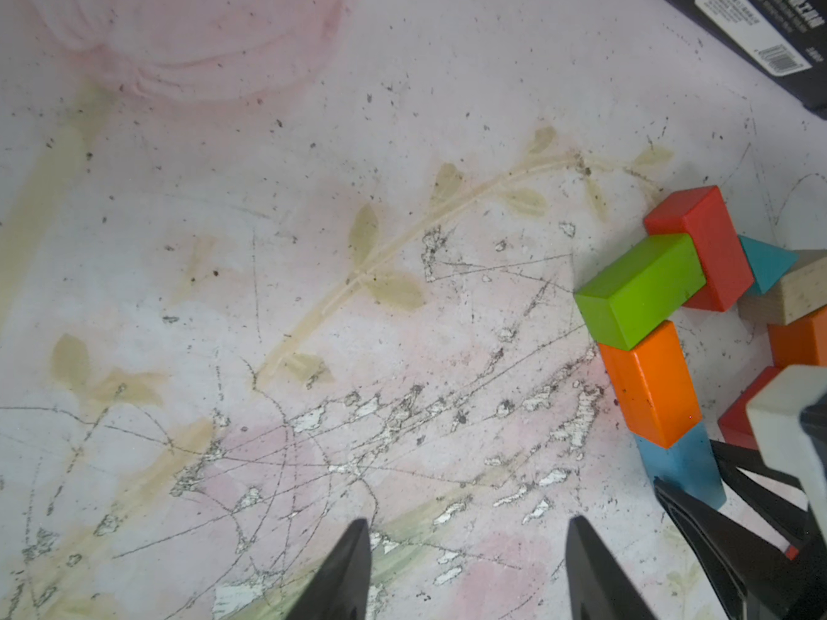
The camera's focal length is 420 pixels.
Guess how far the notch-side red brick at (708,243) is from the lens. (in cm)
Approx. 22.5 centimetres.
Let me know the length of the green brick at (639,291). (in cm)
Approx. 6.8 centimetres.
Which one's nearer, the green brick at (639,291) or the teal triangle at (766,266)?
The green brick.
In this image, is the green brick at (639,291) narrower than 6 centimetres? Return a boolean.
True
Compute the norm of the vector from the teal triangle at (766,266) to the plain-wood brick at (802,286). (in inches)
Approx. 1.5 inches.
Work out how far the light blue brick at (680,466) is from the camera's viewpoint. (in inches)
Approx. 9.2 inches.
